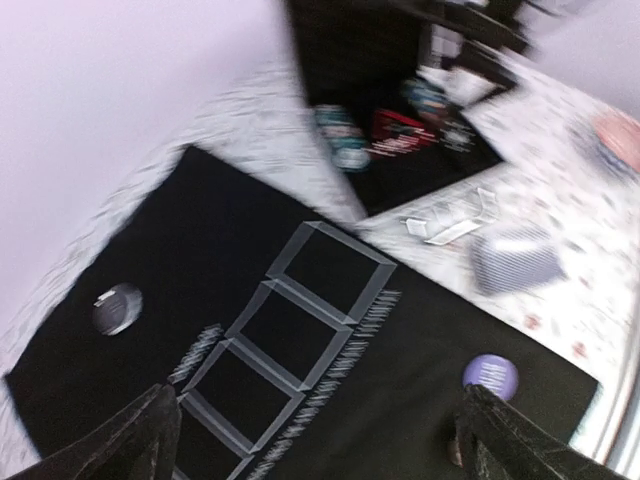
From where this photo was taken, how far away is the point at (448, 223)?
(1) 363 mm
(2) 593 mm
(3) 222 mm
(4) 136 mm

1

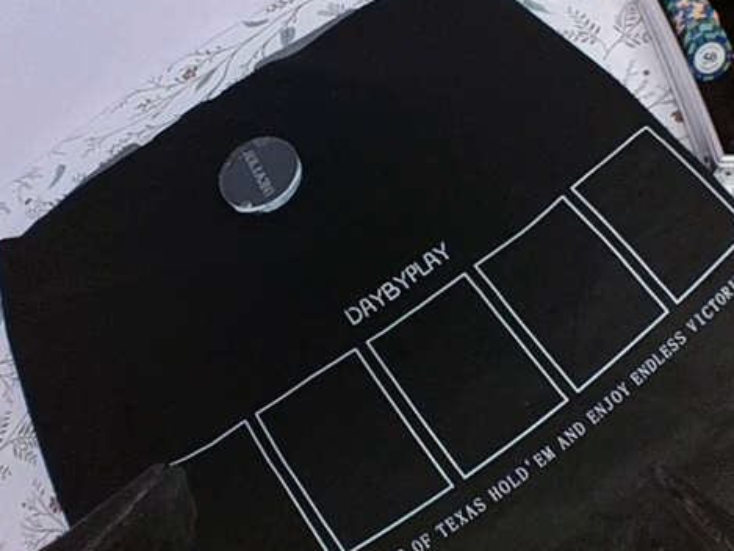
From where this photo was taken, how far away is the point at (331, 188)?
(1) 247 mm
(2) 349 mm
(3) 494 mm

2

